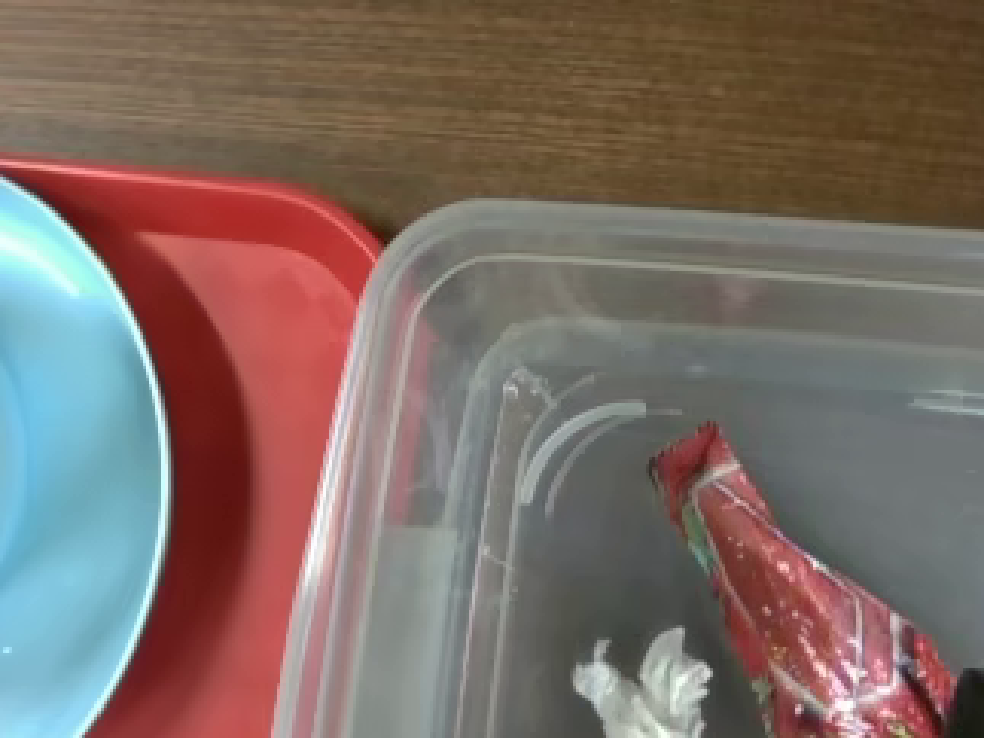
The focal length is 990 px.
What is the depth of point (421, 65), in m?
0.272
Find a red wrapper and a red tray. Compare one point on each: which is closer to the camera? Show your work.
Red wrapper: pixel (845, 669), depth: about 21.3 cm
Red tray: pixel (242, 260), depth: about 26.6 cm
Comparison: 21.3 < 26.6
Closer to the camera: red wrapper
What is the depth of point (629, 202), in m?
0.258
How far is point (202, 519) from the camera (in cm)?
25.7
